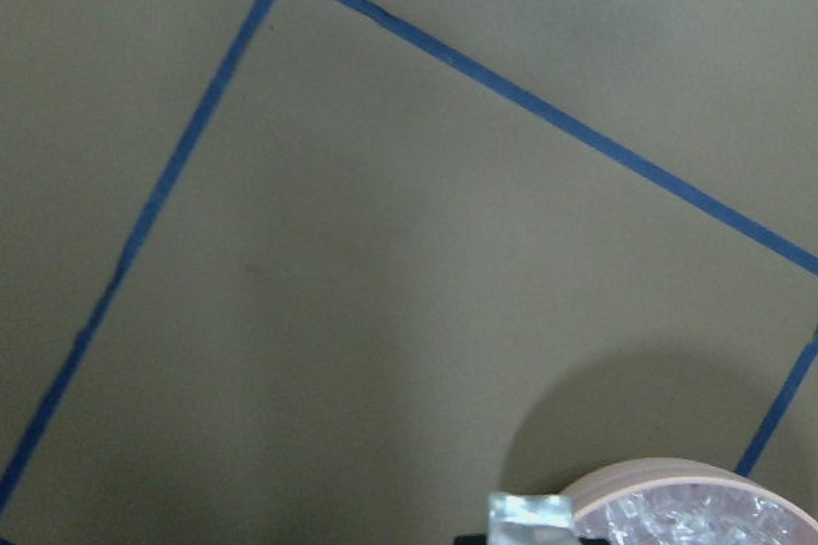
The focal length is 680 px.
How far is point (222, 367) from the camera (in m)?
0.418
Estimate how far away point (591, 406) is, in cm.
43.2
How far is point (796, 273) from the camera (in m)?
0.433
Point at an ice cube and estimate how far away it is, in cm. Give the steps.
Location: (532, 525)
Edges: (487, 529), (575, 529)
Size in the image = 575 - 487 = 88 px
True size ≈ 2.0 cm
Distance = focal length × true size / size in the image = 680 × 2.0 / 88 = 15.5 cm
